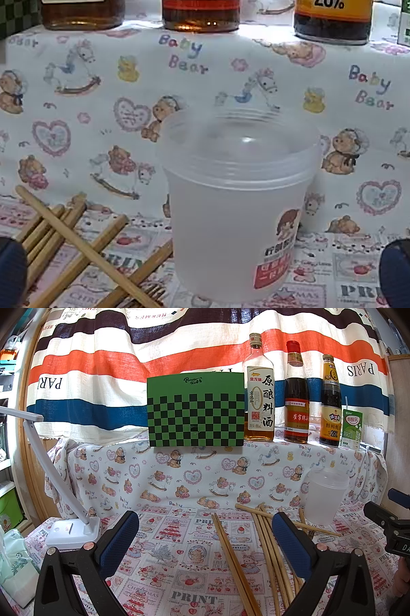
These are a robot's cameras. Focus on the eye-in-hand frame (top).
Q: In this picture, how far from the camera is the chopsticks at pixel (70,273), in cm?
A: about 25.3 cm
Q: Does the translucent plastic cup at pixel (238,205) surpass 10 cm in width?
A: no
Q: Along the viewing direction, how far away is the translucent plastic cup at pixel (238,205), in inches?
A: about 8.2 in
